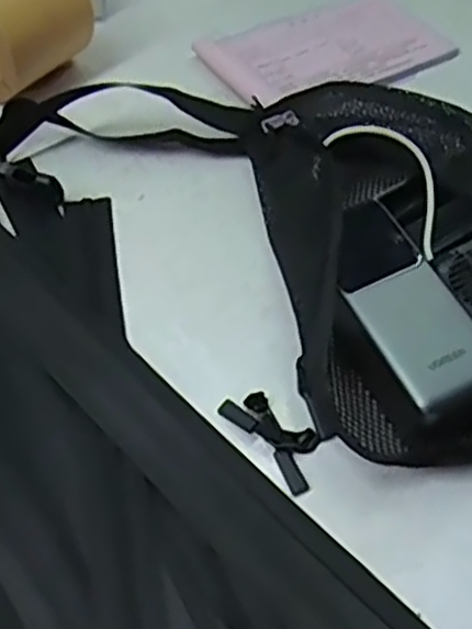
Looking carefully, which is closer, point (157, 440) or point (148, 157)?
point (157, 440)

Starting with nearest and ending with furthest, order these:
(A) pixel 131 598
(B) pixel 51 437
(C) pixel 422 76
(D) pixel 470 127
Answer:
(A) pixel 131 598 → (B) pixel 51 437 → (D) pixel 470 127 → (C) pixel 422 76

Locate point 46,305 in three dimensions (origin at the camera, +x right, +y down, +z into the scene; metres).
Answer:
(-0.107, -0.006, 0.437)

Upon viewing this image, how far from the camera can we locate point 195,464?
15.28 inches

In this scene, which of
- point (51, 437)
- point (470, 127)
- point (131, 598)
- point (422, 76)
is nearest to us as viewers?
point (131, 598)

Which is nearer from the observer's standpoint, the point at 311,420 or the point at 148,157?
the point at 311,420

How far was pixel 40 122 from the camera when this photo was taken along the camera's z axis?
506mm

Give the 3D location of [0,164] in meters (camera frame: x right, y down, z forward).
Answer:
(-0.147, -0.094, 0.472)

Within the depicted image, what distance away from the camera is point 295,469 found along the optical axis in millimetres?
391

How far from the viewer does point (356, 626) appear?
351mm

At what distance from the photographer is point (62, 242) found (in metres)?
0.471

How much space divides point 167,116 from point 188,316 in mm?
172

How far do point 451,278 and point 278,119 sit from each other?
161 millimetres

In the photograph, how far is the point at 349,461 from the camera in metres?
0.397

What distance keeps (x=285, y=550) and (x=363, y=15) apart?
1.433 feet

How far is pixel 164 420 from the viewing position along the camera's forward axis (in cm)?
40.2

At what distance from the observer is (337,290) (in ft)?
1.312

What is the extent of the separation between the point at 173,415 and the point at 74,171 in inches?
7.67

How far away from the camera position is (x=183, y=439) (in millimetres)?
397

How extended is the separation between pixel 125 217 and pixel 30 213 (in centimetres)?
6.0

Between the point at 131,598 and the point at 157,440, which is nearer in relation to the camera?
the point at 131,598

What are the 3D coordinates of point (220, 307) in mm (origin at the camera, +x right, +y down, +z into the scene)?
(-9, -4, 450)

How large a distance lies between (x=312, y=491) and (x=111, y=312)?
0.151 metres
